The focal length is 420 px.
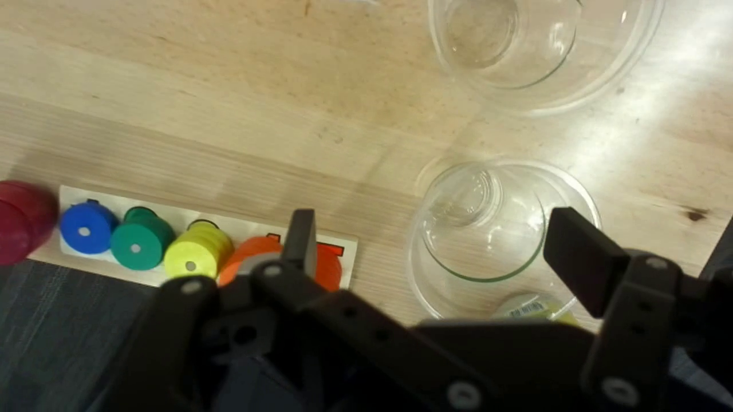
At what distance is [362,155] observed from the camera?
31.1 centimetres

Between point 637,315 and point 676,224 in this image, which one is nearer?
point 637,315

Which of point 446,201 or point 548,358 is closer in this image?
point 548,358

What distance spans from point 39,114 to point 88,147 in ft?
0.134

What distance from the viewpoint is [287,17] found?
0.944 feet

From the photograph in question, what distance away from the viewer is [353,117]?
0.995ft

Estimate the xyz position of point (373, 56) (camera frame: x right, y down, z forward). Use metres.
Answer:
(0.004, -0.105, 0.292)

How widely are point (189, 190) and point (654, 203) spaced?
349mm

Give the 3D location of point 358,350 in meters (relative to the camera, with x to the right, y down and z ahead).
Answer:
(-0.002, 0.027, 0.079)

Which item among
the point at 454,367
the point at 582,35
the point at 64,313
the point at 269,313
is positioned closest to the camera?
the point at 454,367

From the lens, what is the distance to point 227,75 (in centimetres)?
30.0

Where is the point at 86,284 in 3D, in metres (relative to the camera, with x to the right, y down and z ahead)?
(-0.796, 0.218, 1.190)

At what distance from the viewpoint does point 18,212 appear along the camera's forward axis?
0.299m

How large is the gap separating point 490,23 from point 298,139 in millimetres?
155

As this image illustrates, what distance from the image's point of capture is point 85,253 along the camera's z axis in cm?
32.7

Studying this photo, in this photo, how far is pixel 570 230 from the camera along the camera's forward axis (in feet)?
0.475

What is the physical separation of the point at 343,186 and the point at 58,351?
138.2cm

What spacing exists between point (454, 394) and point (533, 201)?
27.1 centimetres

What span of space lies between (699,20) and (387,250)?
0.854ft

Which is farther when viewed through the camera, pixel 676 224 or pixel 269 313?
pixel 676 224

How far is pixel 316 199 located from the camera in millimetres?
321

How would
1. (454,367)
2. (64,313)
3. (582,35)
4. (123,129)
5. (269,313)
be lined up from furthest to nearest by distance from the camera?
(64,313) > (123,129) > (582,35) > (269,313) > (454,367)

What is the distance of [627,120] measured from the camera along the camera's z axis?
294mm
